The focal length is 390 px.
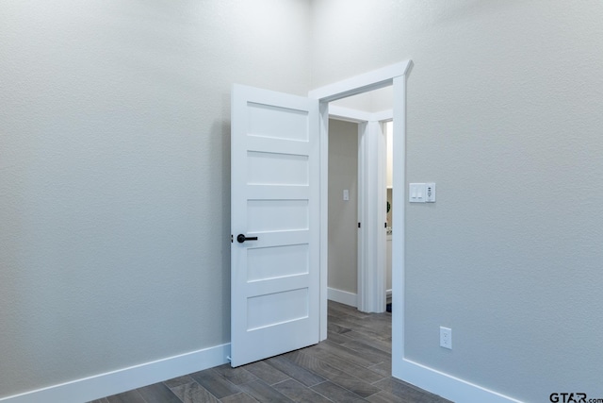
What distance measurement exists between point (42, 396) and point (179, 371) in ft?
2.59

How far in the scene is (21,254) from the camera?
2172mm

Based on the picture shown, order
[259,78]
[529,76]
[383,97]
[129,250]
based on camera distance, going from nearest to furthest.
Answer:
[529,76], [129,250], [259,78], [383,97]

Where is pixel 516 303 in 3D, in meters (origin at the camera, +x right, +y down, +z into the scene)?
(1.14, 0.54, 2.08)

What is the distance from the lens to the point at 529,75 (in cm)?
203

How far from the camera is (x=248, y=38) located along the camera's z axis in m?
3.06

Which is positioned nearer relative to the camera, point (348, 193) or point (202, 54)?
point (202, 54)

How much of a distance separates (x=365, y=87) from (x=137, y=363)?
2.47 m

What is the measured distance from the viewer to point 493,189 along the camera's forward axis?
2.18 metres

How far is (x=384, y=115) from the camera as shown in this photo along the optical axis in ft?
13.5

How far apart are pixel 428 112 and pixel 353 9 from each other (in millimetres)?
1127

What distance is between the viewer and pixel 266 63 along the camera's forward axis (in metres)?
3.17

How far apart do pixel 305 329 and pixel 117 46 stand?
7.97ft

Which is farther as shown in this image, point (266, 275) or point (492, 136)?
point (266, 275)

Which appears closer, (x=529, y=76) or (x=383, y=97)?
(x=529, y=76)

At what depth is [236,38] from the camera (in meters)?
3.00

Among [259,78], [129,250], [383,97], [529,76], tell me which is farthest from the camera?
[383,97]

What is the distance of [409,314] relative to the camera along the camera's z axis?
8.49ft

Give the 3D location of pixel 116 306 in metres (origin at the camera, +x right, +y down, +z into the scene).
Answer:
(-1.16, 0.66, 2.47)

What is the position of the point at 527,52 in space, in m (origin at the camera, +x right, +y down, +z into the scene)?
(1.17, -0.77, 2.04)

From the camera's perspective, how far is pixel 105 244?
2424 mm

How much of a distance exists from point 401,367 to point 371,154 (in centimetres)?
226

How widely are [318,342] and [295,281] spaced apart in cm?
62
